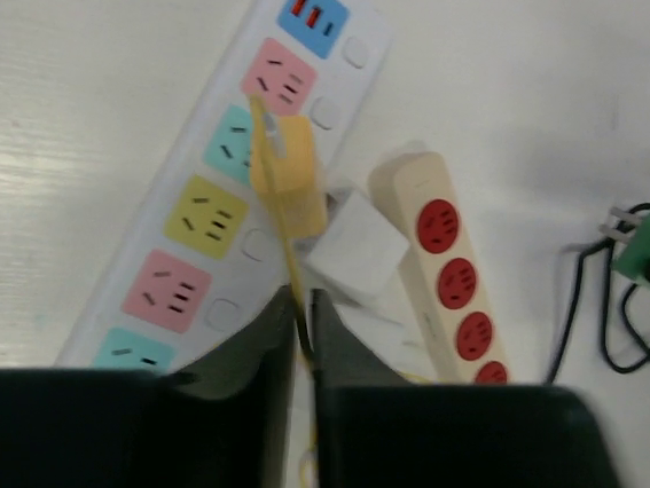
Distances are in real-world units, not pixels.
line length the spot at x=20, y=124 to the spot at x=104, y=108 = 3.9 cm
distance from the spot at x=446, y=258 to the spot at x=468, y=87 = 13.5 cm
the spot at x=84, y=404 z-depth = 3.3 cm
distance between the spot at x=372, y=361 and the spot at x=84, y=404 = 6.7 cm
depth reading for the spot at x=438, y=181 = 29.9 cm
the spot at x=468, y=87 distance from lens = 34.0 cm
